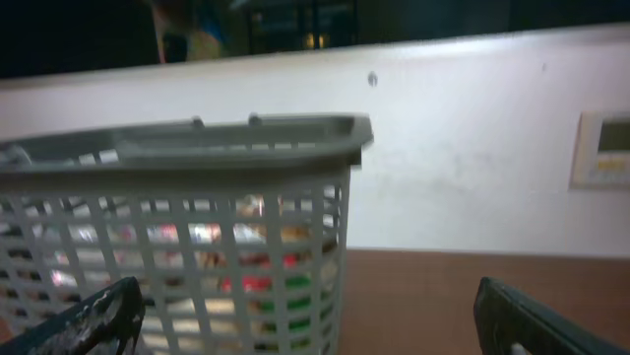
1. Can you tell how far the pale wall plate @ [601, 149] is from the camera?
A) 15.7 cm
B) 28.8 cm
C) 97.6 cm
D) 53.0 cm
D) 53.0 cm
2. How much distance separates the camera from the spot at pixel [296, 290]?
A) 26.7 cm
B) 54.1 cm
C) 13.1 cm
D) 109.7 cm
A) 26.7 cm
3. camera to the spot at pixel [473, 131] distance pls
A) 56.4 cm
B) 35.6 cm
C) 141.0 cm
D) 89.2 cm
A) 56.4 cm
